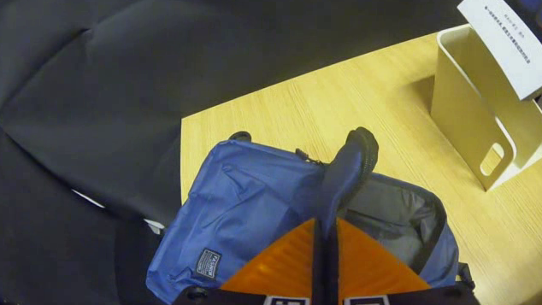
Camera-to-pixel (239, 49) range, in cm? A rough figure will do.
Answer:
About 55 centimetres.
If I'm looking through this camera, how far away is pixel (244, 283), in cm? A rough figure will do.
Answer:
9 centimetres, roughly.
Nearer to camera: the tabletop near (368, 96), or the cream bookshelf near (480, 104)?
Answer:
The closer one is the cream bookshelf.
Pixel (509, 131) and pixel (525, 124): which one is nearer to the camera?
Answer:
That would be pixel (525, 124).
